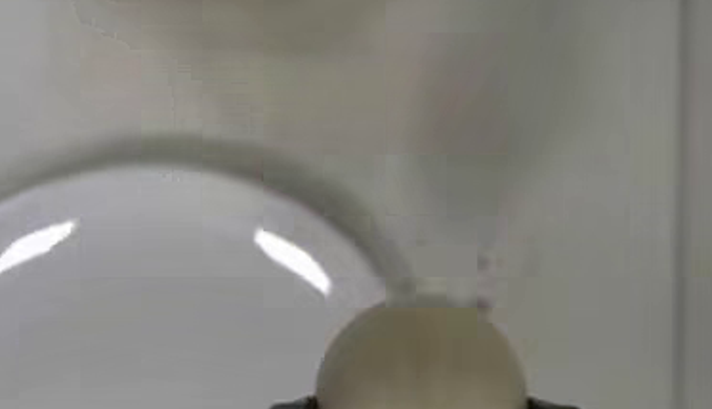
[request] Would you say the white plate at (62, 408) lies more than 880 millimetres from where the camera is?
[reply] No.
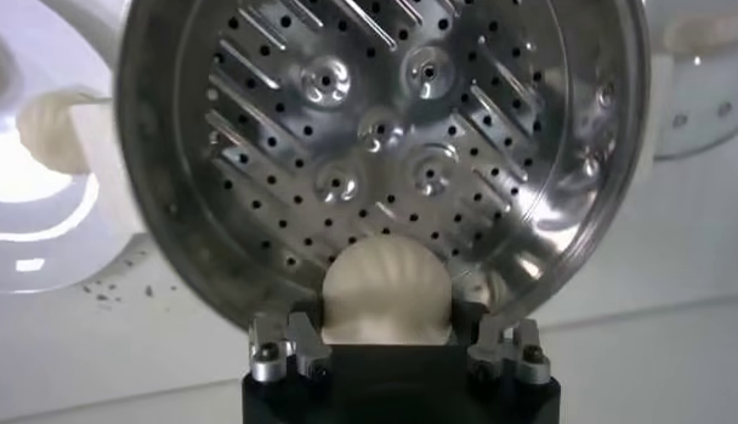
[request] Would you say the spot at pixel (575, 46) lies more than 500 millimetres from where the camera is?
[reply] No.
